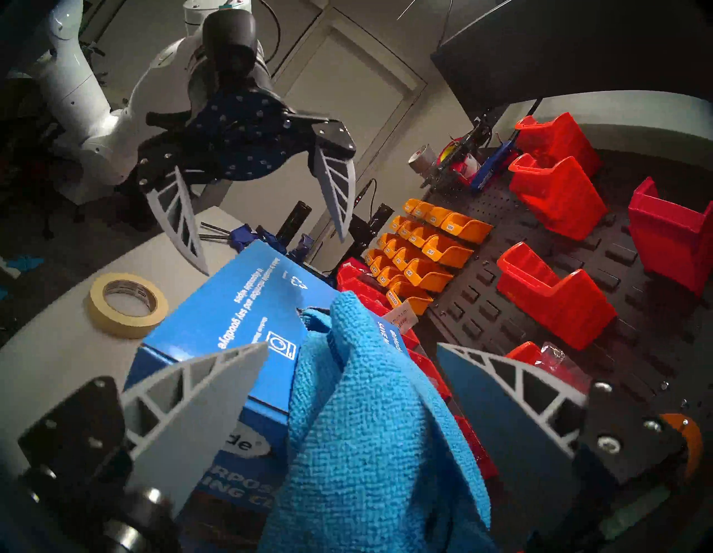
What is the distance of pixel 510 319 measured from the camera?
0.471 metres

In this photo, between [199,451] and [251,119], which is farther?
[251,119]

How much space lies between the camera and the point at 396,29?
2023 mm

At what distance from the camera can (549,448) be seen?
0.053m

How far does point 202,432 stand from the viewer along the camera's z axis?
0.066 meters

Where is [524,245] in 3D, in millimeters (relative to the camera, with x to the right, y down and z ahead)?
(236, -38, 352)

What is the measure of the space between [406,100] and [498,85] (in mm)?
1782

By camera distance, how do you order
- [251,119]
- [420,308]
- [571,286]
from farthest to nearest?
[420,308] > [571,286] > [251,119]

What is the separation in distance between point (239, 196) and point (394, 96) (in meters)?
1.642

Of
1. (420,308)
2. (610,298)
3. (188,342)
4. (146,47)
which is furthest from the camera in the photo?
(146,47)

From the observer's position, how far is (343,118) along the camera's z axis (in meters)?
2.268

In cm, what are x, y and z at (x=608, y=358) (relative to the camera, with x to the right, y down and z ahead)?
(34.3, 11.4, 30.0)

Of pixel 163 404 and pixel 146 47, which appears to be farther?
pixel 146 47

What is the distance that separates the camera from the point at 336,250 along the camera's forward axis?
2.400 m

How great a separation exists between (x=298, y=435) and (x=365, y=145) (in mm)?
2584

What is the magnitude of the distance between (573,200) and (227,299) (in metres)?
0.489

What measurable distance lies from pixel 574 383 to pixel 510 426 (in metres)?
0.297

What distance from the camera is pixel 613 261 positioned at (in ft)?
1.164

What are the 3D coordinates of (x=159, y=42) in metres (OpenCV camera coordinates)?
(-1.619, -1.949, 1.750)

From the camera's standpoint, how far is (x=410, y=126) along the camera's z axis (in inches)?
88.93

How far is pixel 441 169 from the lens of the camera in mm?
691

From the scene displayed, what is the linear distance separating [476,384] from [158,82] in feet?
1.275

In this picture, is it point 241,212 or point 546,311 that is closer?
point 546,311
